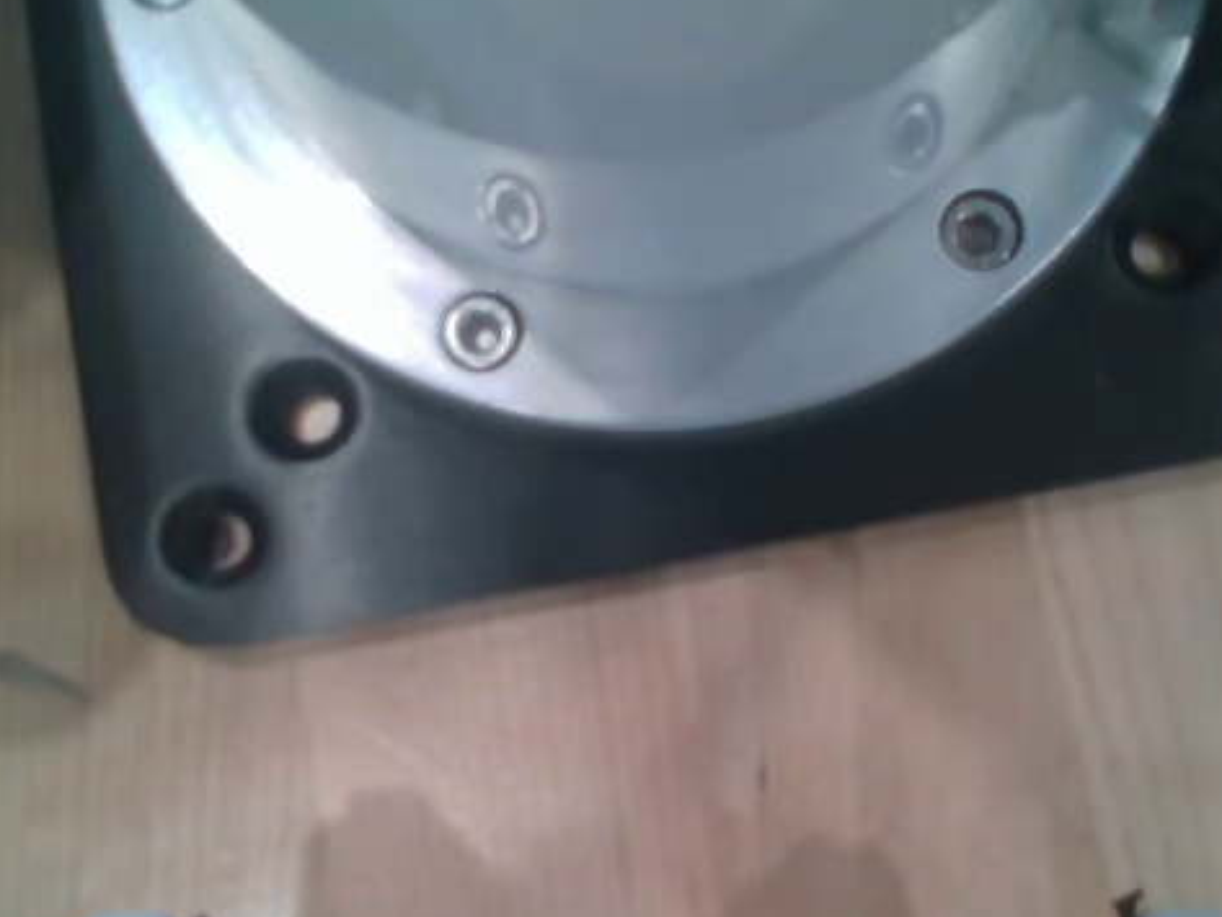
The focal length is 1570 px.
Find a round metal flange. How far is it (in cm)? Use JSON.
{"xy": [760, 277], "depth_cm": 13.5}
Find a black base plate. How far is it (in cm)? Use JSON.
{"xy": [1104, 375], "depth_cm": 17.4}
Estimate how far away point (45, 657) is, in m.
0.181
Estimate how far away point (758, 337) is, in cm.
15.3
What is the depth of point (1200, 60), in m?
0.160
